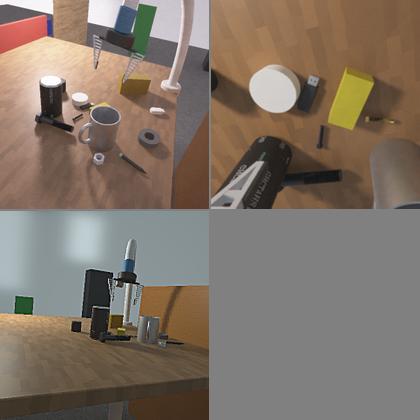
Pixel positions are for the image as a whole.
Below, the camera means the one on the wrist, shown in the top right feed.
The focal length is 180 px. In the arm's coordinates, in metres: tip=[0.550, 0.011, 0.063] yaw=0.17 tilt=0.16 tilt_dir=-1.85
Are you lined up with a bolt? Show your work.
Bolt: pixel (378, 119)
Going straight down, the gripper lands at: (351, 89)
Error right in the picture ≈ 0.041 m
Error up in the picture ≈ -0.052 m
Picture right, in the arm's axes = (cos(yaw), sin(yaw)) = (cos(0.17), sin(0.17)) = (0.986, 0.169)
Picture up, in the arm's axes = (-sin(yaw), cos(yaw)) = (-0.169, 0.986)
Move = error right × picture right + error up × picture up = 0.041 × (0.986, 0.169) + (-0.052) × (-0.169, 0.986) = (0.049, -0.044) m
Target = tip + move = (0.550, 0.011) + (0.049, -0.044) = (0.599, -0.033) m
Length of the move = √(0.049² + (-0.044)²) = 0.066 m
Lined up (within 0.02 m)? 0.066 ≥ 0.02, so no
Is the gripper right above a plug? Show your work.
Plug: pixel (308, 94)
Going straight down, the gripper lands at: (351, 89)
Error right in the picture ≈ -0.054 m
Error up in the picture ≈ -0.018 m
Picture right, in the arm's axes = (cos(yaw), sin(yaw)) = (cos(0.17), sin(0.17)) = (0.986, 0.169)
Picture up, in the arm's axes = (-sin(yaw), cos(yaw)) = (-0.169, 0.986)
Move = error right × picture right + error up × picture up = -0.054 × (0.986, 0.169) + (-0.018) × (-0.169, 0.986) = (-0.050, -0.027) m
Target = tip + move = (0.550, 0.011) + (-0.050, -0.027) = (0.500, -0.016) m
Length of the move = √((-0.050)² + (-0.027)²) = 0.057 m
Lined up (within 0.02 m)? 0.057 ≥ 0.02, so no
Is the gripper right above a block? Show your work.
Block: pixel (350, 98)
Going straight down, the gripper lands at: (351, 89)
Error right in the picture ≈ 0.000 m
Error up in the picture ≈ -0.011 m
Picture right, in the arm's axes = (cos(yaw), sin(yaw)) = (cos(0.17), sin(0.17)) = (0.986, 0.169)
Picture up, in the arm's axes = (-sin(yaw), cos(yaw)) = (-0.169, 0.986)
Move = error right × picture right + error up × picture up = 0.000 × (0.986, 0.169) + (-0.011) × (-0.169, 0.986) = (0.002, -0.011) m
Target = tip + move = (0.550, 0.011) + (0.002, -0.011) = (0.552, 0.000) m
Length of the move = √(0.002² + (-0.011)²) = 0.011 m
Lined up (within 0.02 m)? 0.011 < 0.02, so yes
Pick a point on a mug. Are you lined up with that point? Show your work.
Mug: pixel (403, 177)
Going straight down, the gripper lands at: (351, 89)
Error right in the picture ≈ 0.065 m
Error up in the picture ≈ -0.087 m
Picture right, in the arm's axes = (cos(yaw), sin(yaw)) = (cos(0.17), sin(0.17)) = (0.986, 0.169)
Picture up, in the arm's axes = (-sin(yaw), cos(yaw)) = (-0.169, 0.986)
Move = error right × picture right + error up × picture up = 0.065 × (0.986, 0.169) + (-0.087) × (-0.169, 0.986) = (0.079, -0.075) m
Target = tip + move = (0.550, 0.011) + (0.079, -0.075) = (0.629, -0.064) m
Length of the move = √(0.079² + (-0.075)²) = 0.109 m
Lined up (within 0.02 m)? 0.109 ≥ 0.02, so no
